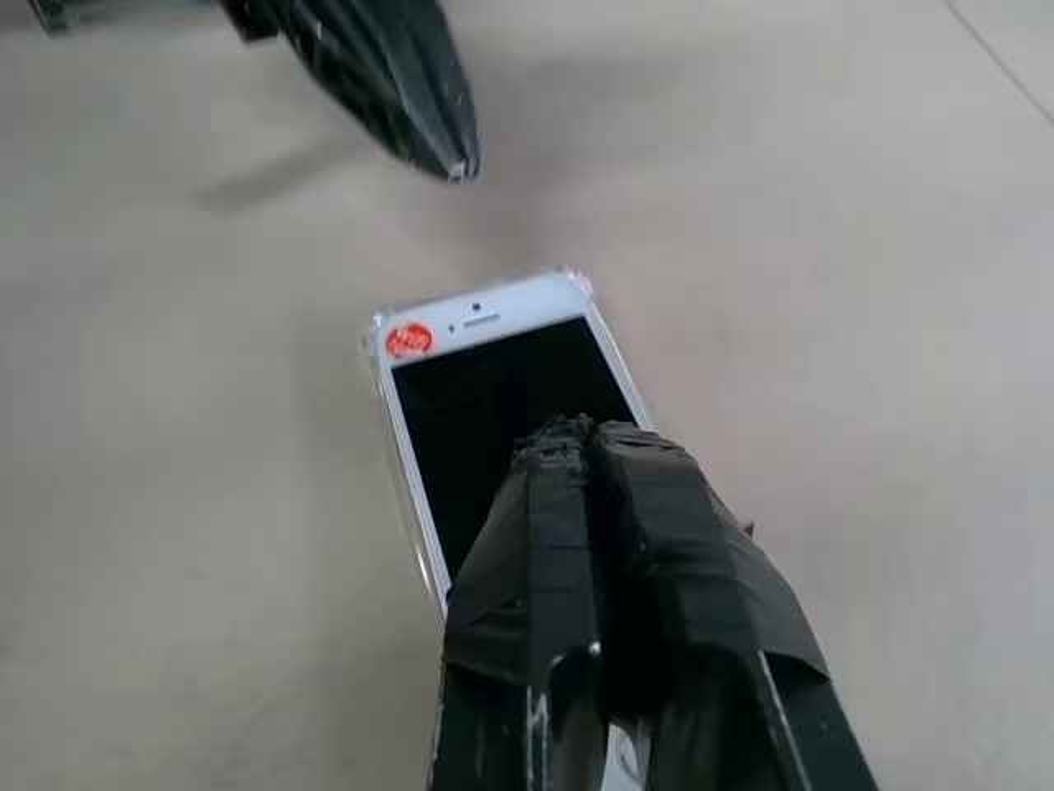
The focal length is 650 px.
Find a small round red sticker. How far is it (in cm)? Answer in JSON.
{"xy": [412, 338], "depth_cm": 16.8}
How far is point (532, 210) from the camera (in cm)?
18.9
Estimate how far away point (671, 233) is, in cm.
18.7
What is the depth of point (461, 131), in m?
0.144
